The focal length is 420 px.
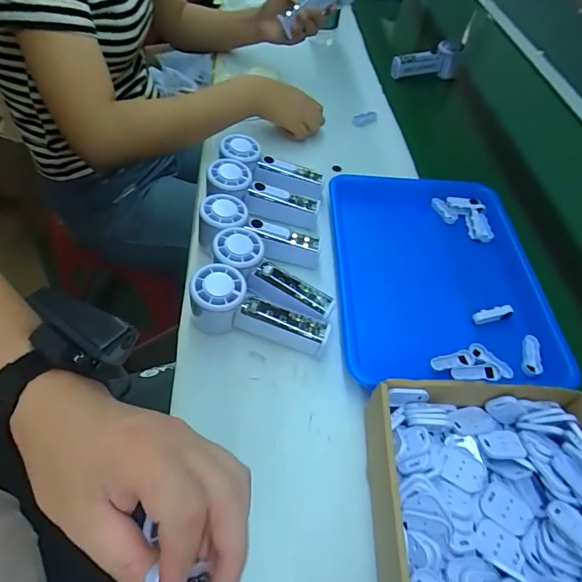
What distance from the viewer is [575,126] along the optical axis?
1.140 meters

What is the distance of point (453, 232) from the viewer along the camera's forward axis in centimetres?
61.6

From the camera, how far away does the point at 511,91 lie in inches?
43.56

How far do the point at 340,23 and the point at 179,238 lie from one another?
24.63 inches

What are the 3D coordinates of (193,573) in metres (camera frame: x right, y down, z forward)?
(-0.066, 0.192, 0.282)

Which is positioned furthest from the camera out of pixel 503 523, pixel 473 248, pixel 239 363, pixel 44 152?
pixel 44 152

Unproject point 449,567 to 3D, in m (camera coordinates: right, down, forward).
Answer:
(0.120, 0.209, 0.315)

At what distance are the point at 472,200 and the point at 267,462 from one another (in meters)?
0.468

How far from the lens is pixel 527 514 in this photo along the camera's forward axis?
34.8 cm

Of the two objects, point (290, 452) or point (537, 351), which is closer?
point (290, 452)

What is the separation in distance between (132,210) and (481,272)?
0.647 meters

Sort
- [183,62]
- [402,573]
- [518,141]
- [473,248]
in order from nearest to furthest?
[402,573], [473,248], [518,141], [183,62]

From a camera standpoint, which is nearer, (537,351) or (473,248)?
(537,351)

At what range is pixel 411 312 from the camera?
0.684 m

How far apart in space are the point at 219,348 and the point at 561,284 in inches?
54.82

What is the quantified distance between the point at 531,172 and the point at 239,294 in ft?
3.881

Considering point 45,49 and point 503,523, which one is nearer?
point 503,523

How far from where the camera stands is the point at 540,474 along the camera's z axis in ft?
1.166

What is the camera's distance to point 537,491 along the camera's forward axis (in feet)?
1.172

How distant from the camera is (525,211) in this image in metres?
1.325

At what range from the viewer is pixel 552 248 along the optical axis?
136.9 cm

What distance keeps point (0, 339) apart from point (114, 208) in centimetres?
58.0

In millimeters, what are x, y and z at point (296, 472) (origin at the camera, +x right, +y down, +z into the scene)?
(5, 170, 390)
